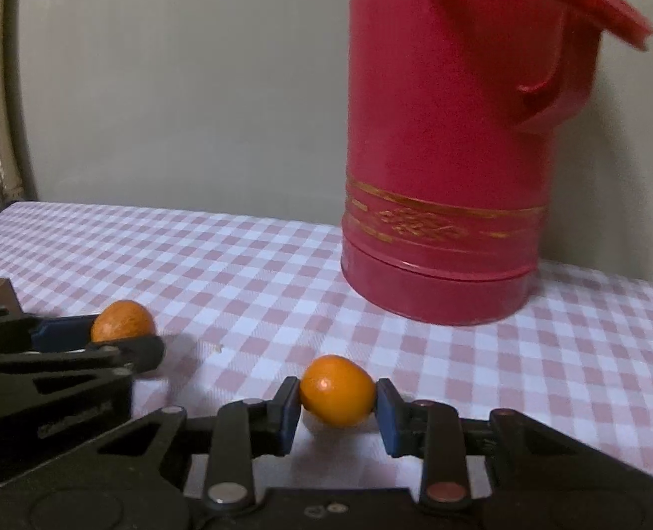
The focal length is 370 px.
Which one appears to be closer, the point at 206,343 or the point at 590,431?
the point at 590,431

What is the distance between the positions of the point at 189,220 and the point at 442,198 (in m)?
0.28

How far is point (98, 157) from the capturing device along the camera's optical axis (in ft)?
1.57

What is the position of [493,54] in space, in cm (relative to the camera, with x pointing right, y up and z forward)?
(8.0, 10.5, 14.6)

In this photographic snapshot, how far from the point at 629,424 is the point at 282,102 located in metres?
0.40

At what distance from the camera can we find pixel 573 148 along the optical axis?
10.71 inches

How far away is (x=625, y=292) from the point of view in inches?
9.95

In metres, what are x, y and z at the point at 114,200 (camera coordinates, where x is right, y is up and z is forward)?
(-0.327, 0.105, 0.503)

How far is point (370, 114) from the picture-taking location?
204 mm

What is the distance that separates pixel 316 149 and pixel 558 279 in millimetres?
261

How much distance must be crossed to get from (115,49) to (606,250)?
0.64m

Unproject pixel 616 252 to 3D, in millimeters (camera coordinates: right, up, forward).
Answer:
(295, 20, 293)

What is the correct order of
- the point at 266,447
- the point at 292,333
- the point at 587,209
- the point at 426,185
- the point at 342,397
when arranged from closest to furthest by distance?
the point at 266,447, the point at 342,397, the point at 426,185, the point at 292,333, the point at 587,209

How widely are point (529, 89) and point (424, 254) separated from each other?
0.11 meters

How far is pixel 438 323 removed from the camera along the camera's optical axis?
0.22m

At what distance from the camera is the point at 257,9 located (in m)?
0.31

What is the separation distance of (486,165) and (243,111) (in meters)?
0.28

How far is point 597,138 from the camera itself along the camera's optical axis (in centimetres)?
25.8

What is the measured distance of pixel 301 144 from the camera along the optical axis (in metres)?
0.37

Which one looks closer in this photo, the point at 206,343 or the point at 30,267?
the point at 206,343

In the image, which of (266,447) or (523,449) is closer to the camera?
(523,449)

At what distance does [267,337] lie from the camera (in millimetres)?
218

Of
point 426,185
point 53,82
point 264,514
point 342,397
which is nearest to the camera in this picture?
point 264,514
